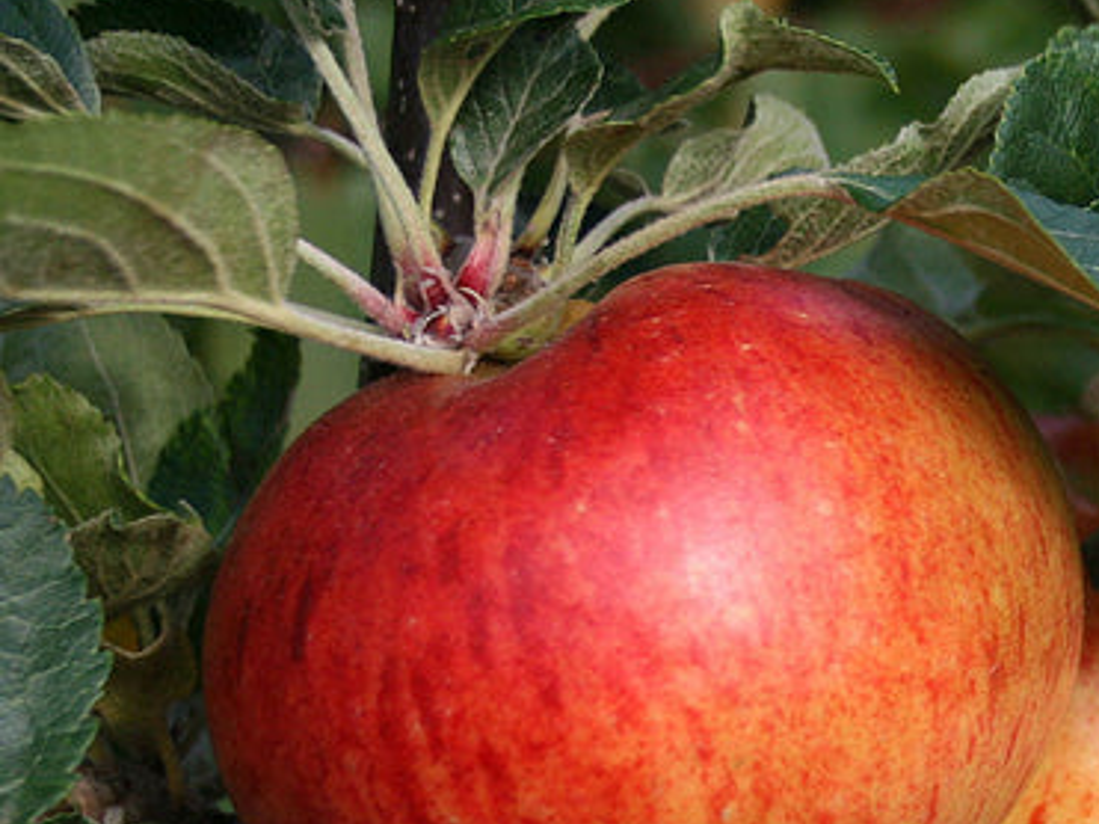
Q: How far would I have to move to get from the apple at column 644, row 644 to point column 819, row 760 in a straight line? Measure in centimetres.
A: about 1.9 centimetres
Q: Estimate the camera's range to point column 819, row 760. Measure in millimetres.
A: about 276 millimetres
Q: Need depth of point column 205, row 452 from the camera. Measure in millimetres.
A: about 338 millimetres
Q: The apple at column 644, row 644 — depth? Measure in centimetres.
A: about 27.0 centimetres
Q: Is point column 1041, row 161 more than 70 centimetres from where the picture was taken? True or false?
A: false
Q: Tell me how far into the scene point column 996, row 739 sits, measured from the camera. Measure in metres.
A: about 0.292 metres
